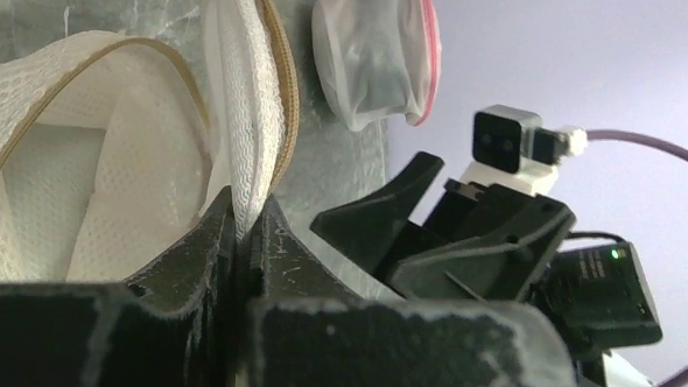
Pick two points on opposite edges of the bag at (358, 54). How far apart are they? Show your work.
Physical span ≈ 11.9 cm
Opposite edges: (315, 58), (439, 47)
Span in pixels = √((439 - 315)² + (58 - 47)²) = 124 px
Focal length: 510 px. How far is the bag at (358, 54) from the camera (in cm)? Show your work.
Depth = focal length × physical span / span in pixels = 510 × 11.9 / 124 = 48.9 cm
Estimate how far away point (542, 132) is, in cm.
34.2
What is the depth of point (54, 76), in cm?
18.4
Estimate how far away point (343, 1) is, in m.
0.51
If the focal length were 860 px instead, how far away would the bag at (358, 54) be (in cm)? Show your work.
Depth = focal length × physical span / span in pixels = 860 × 11.9 / 124 = 82.5 cm
